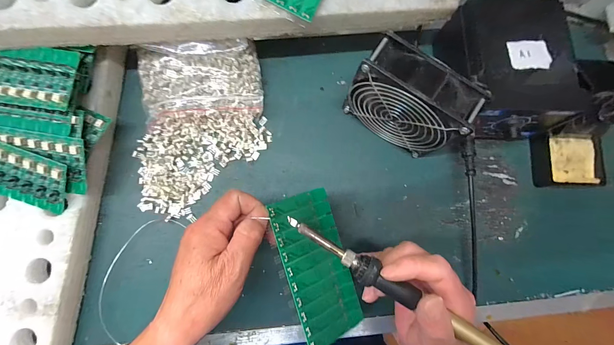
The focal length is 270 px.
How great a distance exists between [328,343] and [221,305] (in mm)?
112

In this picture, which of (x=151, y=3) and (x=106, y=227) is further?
(x=106, y=227)

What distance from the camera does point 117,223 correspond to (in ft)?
1.086

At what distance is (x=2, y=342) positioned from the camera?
280mm

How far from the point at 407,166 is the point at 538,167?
0.544 ft

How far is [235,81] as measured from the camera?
0.332m

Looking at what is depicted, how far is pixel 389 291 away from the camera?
8.14 inches

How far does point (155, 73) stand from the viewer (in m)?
0.329

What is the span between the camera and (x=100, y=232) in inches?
13.06

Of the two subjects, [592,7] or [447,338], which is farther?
[592,7]

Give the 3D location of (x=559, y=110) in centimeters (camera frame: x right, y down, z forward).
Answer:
(26.5, -6.5, 28.8)

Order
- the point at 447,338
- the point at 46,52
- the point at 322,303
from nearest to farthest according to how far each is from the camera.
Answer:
1. the point at 447,338
2. the point at 322,303
3. the point at 46,52

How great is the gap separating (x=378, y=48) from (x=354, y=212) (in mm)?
189

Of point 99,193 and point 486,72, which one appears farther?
point 99,193

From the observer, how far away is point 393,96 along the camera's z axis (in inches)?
10.45

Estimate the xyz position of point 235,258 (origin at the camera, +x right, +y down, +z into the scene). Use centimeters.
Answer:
(-5.4, 6.5, 20.8)

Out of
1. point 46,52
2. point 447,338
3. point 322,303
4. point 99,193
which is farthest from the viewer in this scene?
point 99,193

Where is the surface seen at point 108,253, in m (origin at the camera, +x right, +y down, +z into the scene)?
(-0.233, 0.096, 0.323)

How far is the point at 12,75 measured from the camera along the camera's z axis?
0.277m

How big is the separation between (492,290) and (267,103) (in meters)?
0.368

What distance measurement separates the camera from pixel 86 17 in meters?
0.260

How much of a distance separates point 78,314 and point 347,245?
32.1 centimetres

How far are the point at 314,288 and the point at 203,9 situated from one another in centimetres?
29.1
